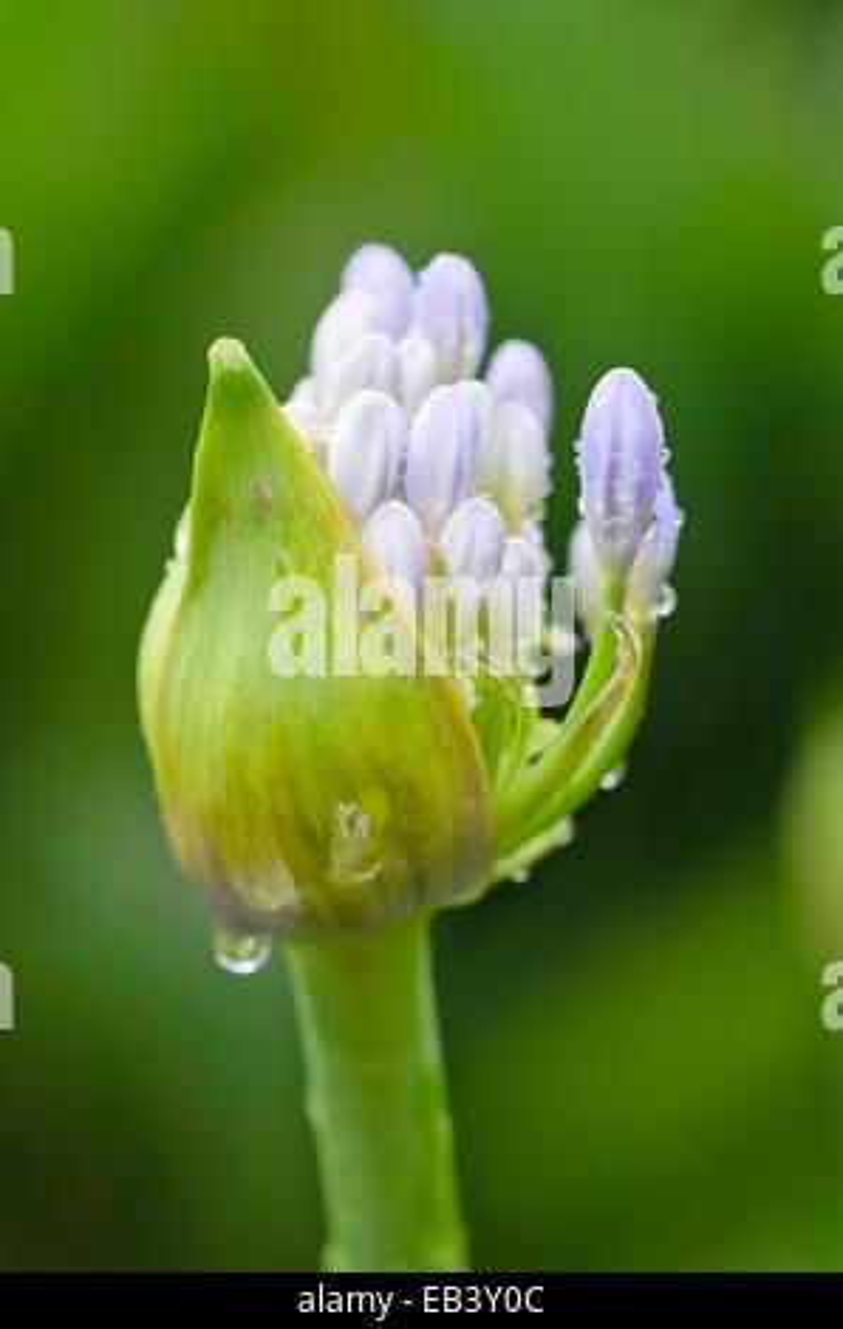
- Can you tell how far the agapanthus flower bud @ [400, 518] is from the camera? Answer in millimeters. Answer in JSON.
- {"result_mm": 254}
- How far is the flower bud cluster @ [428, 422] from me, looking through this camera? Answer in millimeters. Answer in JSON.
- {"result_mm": 257}
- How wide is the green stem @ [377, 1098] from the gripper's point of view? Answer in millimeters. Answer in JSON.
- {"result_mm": 10}
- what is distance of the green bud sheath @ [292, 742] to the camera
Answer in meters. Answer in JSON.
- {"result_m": 0.251}
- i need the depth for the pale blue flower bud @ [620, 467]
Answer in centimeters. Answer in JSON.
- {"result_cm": 25.7}
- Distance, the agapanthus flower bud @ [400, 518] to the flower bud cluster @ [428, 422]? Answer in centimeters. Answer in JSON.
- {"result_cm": 0.8}
